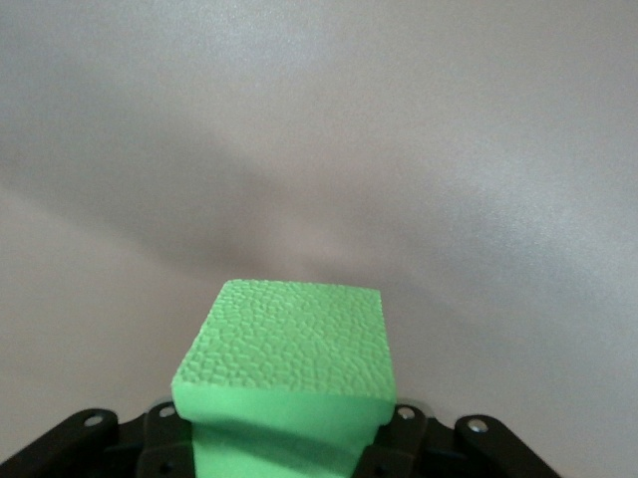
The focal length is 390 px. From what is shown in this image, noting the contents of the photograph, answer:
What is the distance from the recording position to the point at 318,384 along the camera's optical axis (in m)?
0.106

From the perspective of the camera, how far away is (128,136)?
8.94 inches

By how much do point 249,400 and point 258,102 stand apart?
169 mm

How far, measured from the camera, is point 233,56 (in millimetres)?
212

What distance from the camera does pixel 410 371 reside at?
0.920 ft

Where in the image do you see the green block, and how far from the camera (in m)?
[289,374], 0.108 m

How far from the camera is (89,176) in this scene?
235 mm

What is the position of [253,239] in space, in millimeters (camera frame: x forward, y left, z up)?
(247, 44, 2)

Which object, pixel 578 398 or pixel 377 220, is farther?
pixel 578 398

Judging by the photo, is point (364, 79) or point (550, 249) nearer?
point (364, 79)

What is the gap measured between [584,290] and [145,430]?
272 millimetres

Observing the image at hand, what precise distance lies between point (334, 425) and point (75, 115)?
22.6 centimetres

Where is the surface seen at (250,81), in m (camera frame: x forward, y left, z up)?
(0.216, 0.040, 0.091)

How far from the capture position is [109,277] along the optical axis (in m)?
0.258

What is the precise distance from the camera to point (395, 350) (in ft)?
0.900

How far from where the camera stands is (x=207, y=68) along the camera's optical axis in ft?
0.702

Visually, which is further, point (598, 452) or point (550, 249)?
point (598, 452)

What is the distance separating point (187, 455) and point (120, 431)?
3.6cm
